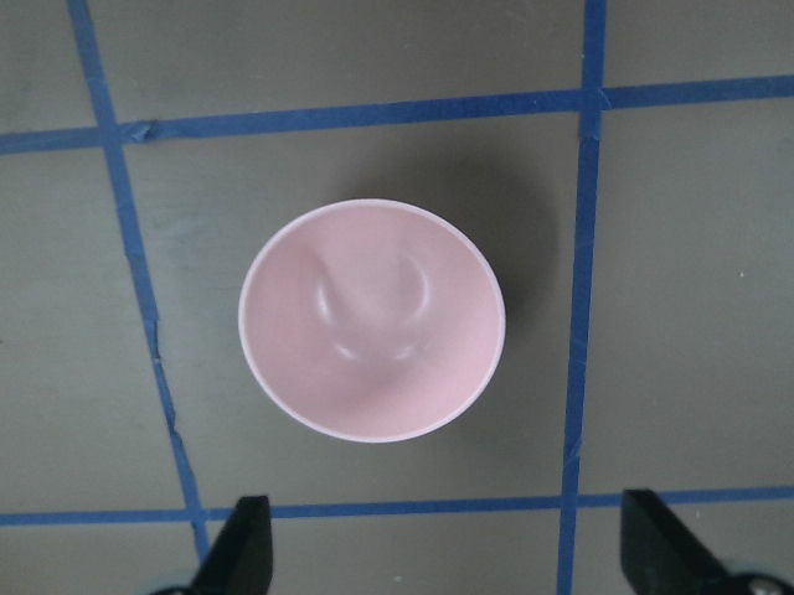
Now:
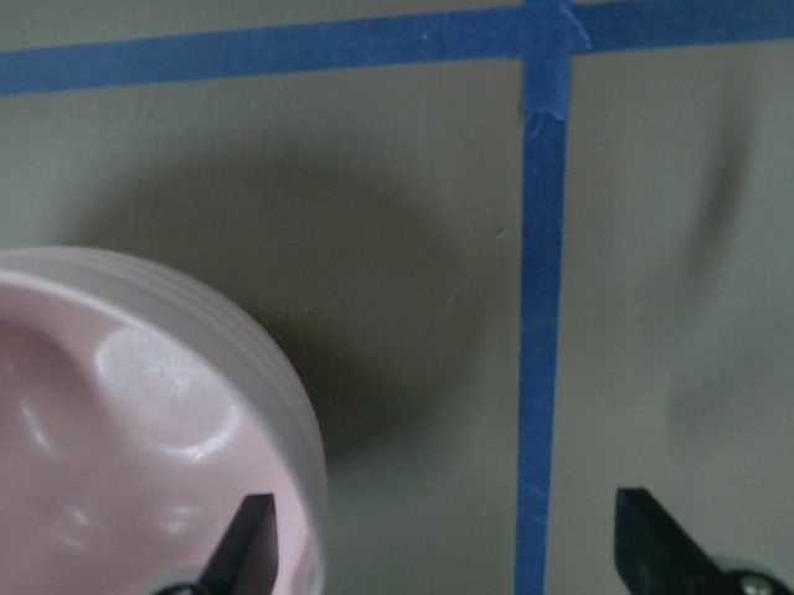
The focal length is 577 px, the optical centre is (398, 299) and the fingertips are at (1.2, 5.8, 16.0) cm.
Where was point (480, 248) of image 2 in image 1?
[556, 204]
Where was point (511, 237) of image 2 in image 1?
[571, 198]
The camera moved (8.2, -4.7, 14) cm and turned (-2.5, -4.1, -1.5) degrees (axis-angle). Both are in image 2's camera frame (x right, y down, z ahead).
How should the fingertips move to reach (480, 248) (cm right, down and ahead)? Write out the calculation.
In image 1: (556, 204)
Lens distortion: small
Without the rotation = (556, 204) rotated by (2.5, 4.1, 1.5) degrees = (606, 180)
Parallax in x = 606 - 480 = 126 px
Pixels from centre = 606 - 398 = 208 px
Depth = (focal length * move right - pixels from centre * move ahead) / parallax = (577 * 8.2 - 208 * 14) / 126 = (4731.4 - 2912) / 126 = 1819.4 / 126 = 14.4 cm
Right of the camera = (x - centre x) * depth / focal length = (480 - 398) * 14.4 / 577 = 2.0 cm
Down from the camera = (y - centre y) * depth / focal length = (248 - 299) * 14.4 / 577 = -1.3 cm
From the fingertips = (right, down, depth) - fingertips = (2.0, -1.3, 14.4) - (1.2, 5.8, 16.0) = (0.8, -7.1, -1.6) cm
Would the fingertips close on that exact spot? no
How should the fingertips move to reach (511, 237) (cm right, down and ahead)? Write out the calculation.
In image 1: (571, 198)
Lens distortion: small
Without the rotation = (571, 198) rotated by (2.5, 4.1, 1.5) degrees = (622, 174)
Parallax in x = 622 - 511 = 111 px
Pixels from centre = 622 - 398 = 224 px
Depth = (focal length * move right - pixels from centre * move ahead) / parallax = (577 * 8.2 - 224 * 14) / 111 = (4731.4 - 3136) / 111 = 1595.4 / 111 = 14.4 cm
Right of the camera = (x - centre x) * depth / focal length = (511 - 398) * 14.4 / 577 = 2.8 cm
Down from the camera = (y - centre y) * depth / focal length = (237 - 299) * 14.4 / 577 = -1.5 cm
From the fingertips = (right, down, depth) - fingertips = (2.8, -1.5, 14.4) - (1.2, 5.8, 16.0) = (1.6, -7.3, -1.6) cm
Would the fingertips close on that exact spot? no
